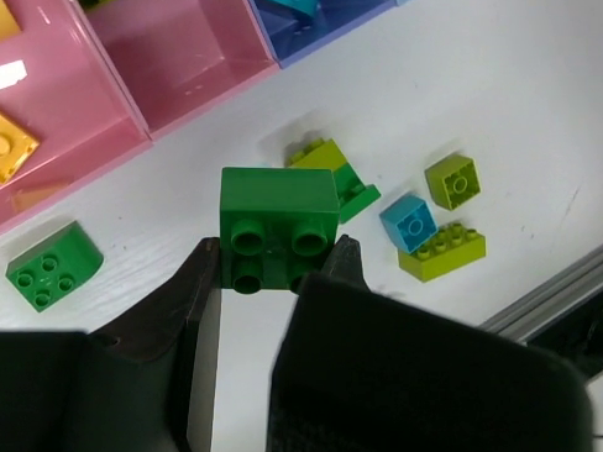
Input: If an ultrasonic sensor beside the lens pinged both, which echo would return first: the cyan lego near (409, 224) or the dark green lego near (278, 213)?
Output: the dark green lego
Input: When pixel columns are numbered from the left, which object has the smaller column index, the curved green brick near (454, 184) or the dark green lego near (278, 213)?
Output: the dark green lego
Input: To move the view from the cyan lego near (409, 224) over to the dark green lego near (278, 213), should the frame pan left or right?
Output: left
Input: Assuming they are the same real size, which would fill more of this camera's frame, the cyan lego near (409, 224) or the dark green lego near (278, 213)?
Output: the dark green lego
